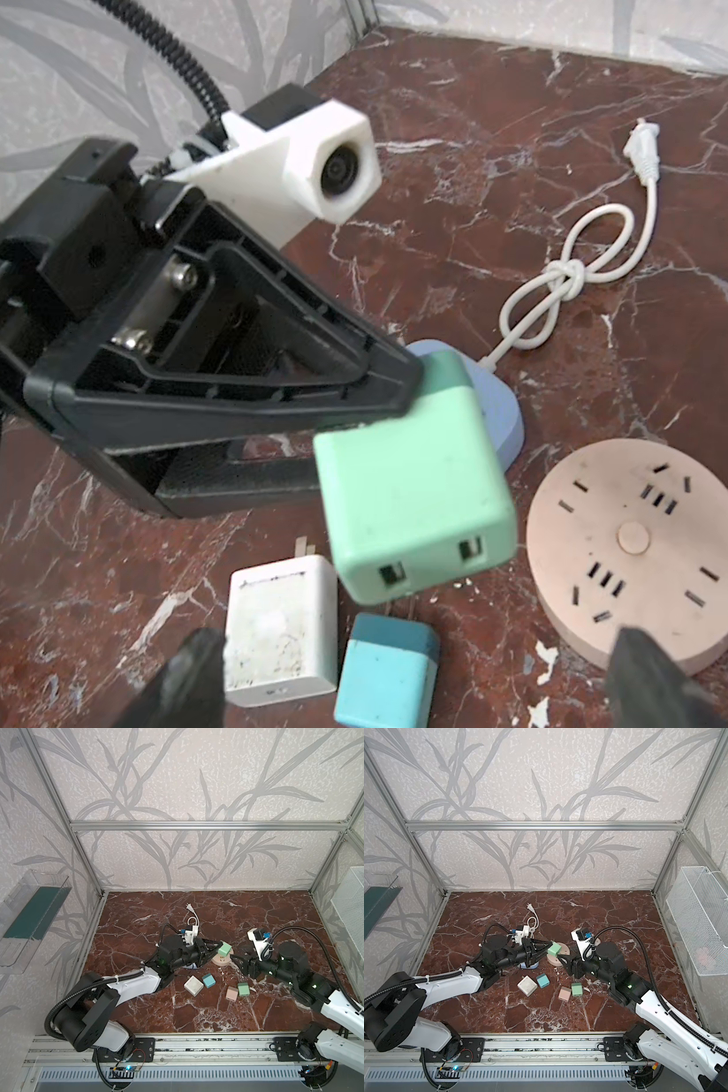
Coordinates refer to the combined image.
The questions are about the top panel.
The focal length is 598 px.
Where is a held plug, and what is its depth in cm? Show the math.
Position in the image: (414, 503)
Edges: (323, 507), (495, 450)
Size in pixels = sqrt((495 - 323)^2 + (507 - 450)^2) = 181 px
True size: about 4.0 cm
Depth = focal length * true size / size in pixels = 598 * 4.0 / 181 = 13.2 cm
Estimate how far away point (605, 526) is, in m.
0.291
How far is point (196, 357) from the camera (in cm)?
15.7
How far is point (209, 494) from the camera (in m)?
0.169
